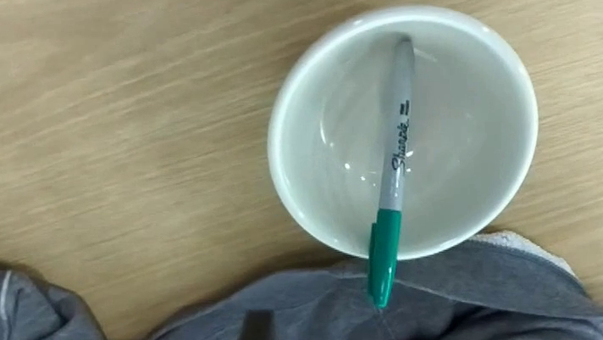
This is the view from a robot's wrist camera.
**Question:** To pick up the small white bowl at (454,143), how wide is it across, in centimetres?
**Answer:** approx. 12.9 cm

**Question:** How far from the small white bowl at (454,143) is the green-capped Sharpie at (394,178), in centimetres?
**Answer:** approx. 5.3 cm

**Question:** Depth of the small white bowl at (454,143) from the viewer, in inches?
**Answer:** approx. 14.0 in

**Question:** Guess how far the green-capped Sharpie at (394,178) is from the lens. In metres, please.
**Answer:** approx. 0.326 m

